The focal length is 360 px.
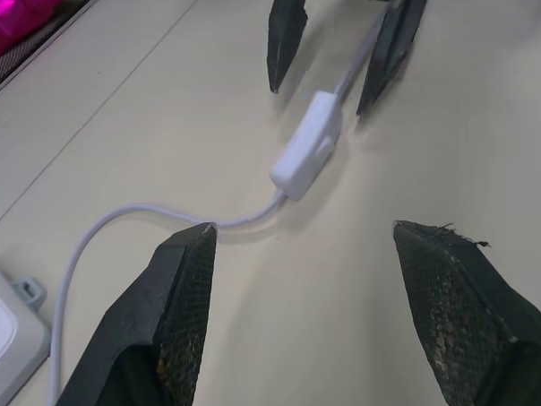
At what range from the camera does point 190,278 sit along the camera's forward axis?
74mm

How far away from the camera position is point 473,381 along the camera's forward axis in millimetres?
64

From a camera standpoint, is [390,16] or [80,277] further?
[80,277]

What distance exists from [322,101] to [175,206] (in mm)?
107

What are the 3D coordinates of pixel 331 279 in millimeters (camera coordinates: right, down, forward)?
(28, 35, 163)

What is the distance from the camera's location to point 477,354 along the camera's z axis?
0.207 ft

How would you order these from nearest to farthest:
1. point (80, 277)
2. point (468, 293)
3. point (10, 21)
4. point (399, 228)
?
point (468, 293) → point (399, 228) → point (80, 277) → point (10, 21)

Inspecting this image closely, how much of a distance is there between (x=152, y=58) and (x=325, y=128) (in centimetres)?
22.4

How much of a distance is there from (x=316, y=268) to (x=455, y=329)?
10.1 cm

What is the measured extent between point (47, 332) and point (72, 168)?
0.436 ft

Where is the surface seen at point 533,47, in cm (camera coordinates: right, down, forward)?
(15.0, -8.9, 19.6)

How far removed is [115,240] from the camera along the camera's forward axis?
0.722ft

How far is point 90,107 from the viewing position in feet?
1.047

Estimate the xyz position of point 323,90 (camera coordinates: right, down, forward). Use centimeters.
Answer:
(3.5, -7.4, 23.1)

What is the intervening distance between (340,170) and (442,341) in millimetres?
129

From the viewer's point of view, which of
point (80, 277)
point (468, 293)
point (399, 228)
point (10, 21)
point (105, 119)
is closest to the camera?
point (468, 293)

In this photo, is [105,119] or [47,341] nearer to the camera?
[47,341]

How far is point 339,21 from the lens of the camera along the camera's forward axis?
257 mm

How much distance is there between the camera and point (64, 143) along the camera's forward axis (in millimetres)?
303

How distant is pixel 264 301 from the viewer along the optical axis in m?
0.168

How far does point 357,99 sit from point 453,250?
162 mm

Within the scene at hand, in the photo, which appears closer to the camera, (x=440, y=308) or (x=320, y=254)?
(x=440, y=308)

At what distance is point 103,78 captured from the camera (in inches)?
13.40
